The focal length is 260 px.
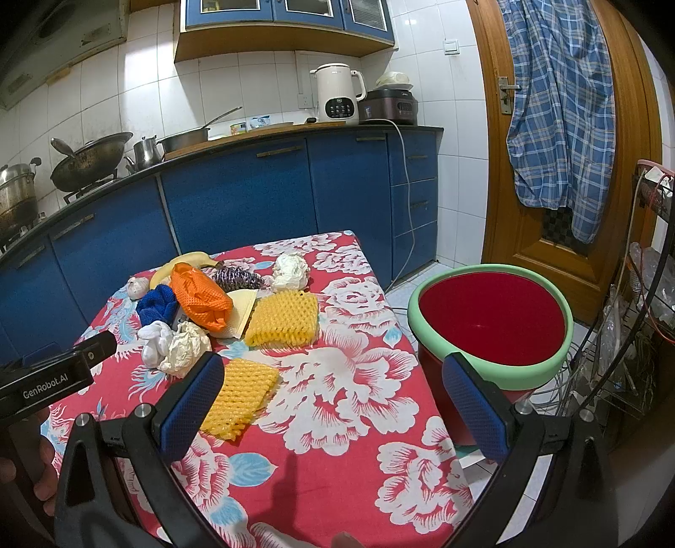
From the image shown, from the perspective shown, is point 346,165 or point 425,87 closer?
point 346,165

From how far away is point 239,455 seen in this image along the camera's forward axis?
0.160 m

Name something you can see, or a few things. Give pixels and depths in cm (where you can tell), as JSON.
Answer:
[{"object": "red bucket", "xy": [492, 316], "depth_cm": 41.4}, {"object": "yellow foam net", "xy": [283, 318]}]

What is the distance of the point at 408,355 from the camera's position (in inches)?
9.39

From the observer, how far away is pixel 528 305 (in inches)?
13.72

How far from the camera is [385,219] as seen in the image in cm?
109.3

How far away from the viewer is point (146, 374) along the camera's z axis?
9.28 inches

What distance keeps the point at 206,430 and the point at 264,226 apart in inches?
26.97

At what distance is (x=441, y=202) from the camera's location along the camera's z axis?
1.299 metres

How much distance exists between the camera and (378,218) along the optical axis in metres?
1.064

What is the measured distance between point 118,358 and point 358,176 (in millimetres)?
923

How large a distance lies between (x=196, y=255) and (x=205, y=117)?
0.871m

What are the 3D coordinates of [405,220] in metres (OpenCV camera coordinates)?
(0.329, -0.279, 1.175)

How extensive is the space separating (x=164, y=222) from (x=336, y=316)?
0.583 meters

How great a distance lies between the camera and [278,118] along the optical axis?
1.118m

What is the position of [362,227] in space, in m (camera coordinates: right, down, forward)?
(0.107, -0.209, 1.029)

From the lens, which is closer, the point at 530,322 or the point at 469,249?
the point at 530,322

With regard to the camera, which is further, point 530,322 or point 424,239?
point 424,239
